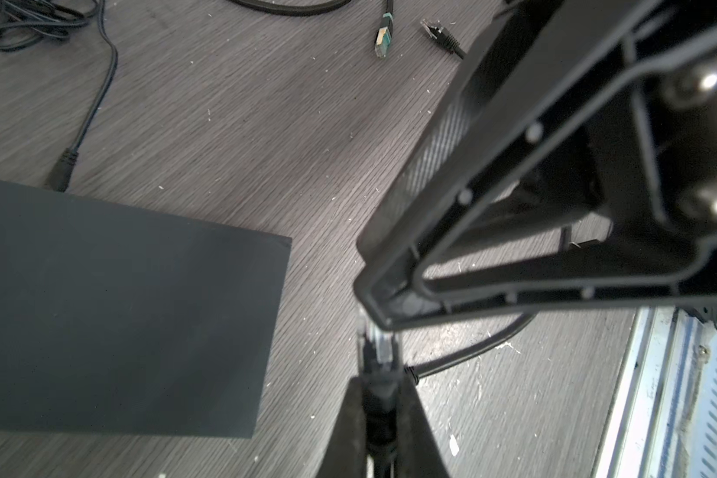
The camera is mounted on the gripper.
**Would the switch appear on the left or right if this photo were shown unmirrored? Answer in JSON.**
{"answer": "left"}

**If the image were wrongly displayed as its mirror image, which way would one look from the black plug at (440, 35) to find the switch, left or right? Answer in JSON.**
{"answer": "right"}

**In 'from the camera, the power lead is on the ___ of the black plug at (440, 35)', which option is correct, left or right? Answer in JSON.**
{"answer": "left"}

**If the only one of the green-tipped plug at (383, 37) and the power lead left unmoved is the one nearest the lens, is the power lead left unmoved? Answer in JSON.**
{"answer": "yes"}

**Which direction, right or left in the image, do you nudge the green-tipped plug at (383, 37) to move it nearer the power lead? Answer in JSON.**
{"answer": "left"}

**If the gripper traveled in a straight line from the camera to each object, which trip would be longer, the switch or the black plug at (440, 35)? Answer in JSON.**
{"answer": "the black plug"}

